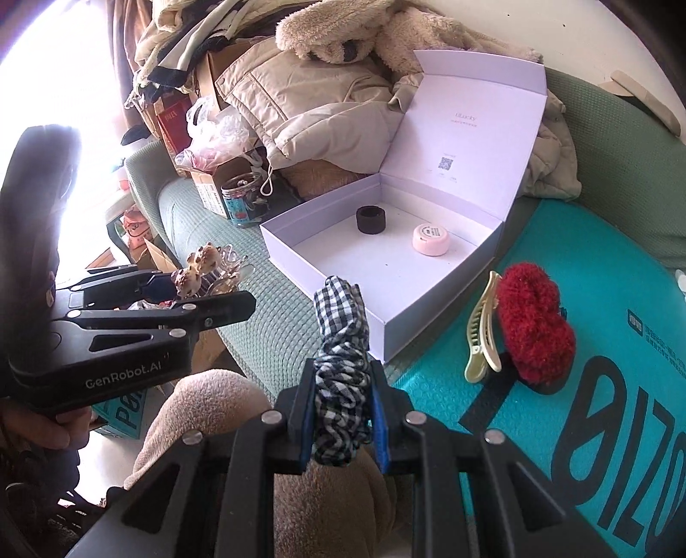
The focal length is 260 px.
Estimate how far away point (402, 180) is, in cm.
37.1
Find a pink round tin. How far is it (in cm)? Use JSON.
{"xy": [430, 239], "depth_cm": 31.1}
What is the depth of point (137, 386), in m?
0.072
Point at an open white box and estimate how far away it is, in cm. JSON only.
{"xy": [350, 261], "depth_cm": 33.2}
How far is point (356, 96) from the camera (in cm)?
35.9
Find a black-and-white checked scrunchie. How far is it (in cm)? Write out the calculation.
Position in the image: (341, 348)
Edge pixels: (314, 371), (370, 371)
Size in the image = 370 − 314 = 56 px
Real size ≈ 2.3 cm
Depth = focal length × real size ÷ size in the image = 260 × 2.3 ÷ 56 = 10.7 cm
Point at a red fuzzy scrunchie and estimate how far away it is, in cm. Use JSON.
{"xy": [533, 322], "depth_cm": 16.3}
